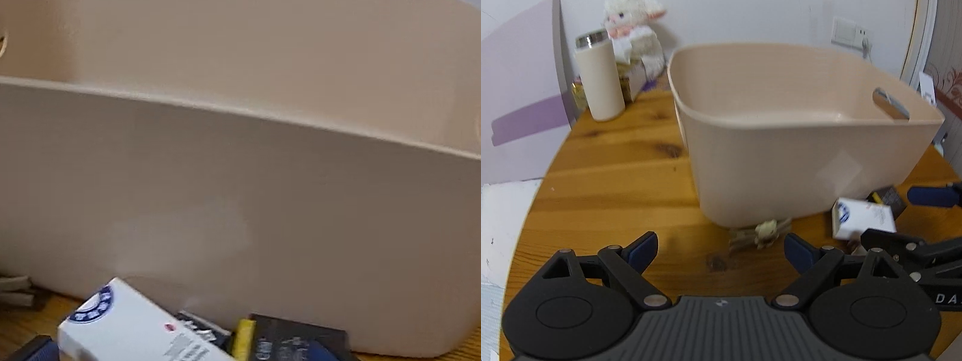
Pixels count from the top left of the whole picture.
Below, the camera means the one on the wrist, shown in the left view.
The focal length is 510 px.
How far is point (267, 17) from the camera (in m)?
0.302
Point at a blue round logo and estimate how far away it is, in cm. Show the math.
Pixel: (104, 304)
Opposite edges: (78, 323), (113, 293)
Size in pixels = sqrt((113 - 78)^2 + (323 - 293)^2) = 46 px
Actual size: about 1.7 cm
Distance = focal length * actual size / size in pixels = 510 * 1.7 / 46 = 18.8 cm
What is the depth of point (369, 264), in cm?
16.2
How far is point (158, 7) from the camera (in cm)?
31.1
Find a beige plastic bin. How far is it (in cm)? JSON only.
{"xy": [235, 185], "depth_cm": 14.9}
